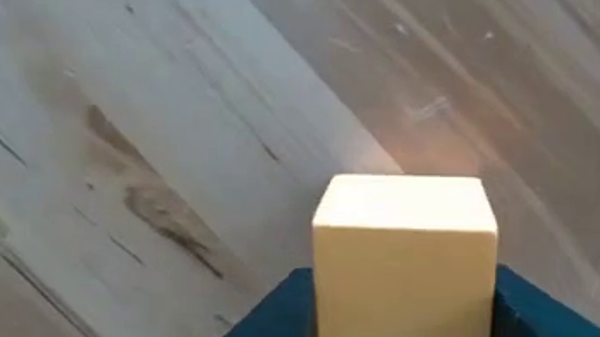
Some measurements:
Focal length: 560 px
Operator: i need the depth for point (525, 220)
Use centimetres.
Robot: 11.5 cm.
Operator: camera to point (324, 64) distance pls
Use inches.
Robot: 4.7 in.
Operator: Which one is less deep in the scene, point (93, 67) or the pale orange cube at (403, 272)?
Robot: The pale orange cube at (403, 272).
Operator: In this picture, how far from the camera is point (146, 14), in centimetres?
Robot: 12.6 cm.
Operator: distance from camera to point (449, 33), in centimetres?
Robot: 11.0 cm.
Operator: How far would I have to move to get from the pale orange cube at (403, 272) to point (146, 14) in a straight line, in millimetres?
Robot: 80 mm.
